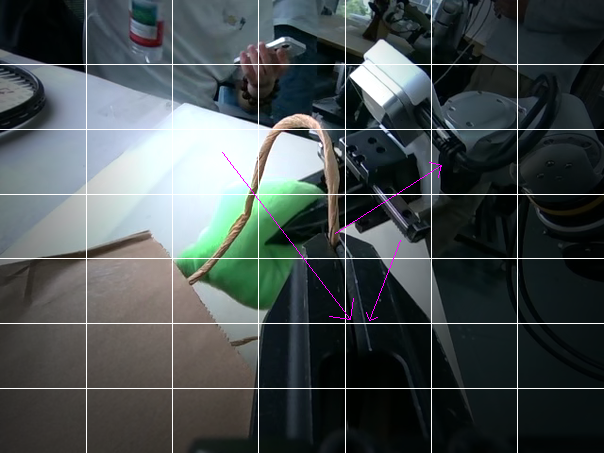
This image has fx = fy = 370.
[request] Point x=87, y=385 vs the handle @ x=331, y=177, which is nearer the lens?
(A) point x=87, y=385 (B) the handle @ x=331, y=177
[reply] (B) the handle @ x=331, y=177
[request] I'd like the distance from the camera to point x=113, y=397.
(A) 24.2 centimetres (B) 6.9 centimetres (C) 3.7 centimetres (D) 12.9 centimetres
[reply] (D) 12.9 centimetres
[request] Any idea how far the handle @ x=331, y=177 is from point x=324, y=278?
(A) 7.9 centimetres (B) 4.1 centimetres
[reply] (B) 4.1 centimetres
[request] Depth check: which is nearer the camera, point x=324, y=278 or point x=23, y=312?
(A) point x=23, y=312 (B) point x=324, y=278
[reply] (B) point x=324, y=278
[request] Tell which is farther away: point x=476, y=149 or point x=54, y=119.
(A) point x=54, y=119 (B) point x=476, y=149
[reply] (A) point x=54, y=119
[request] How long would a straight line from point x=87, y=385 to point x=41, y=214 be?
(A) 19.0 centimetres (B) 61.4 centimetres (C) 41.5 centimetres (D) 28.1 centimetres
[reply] (D) 28.1 centimetres
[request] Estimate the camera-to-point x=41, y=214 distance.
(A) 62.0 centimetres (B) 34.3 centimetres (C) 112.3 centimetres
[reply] (B) 34.3 centimetres
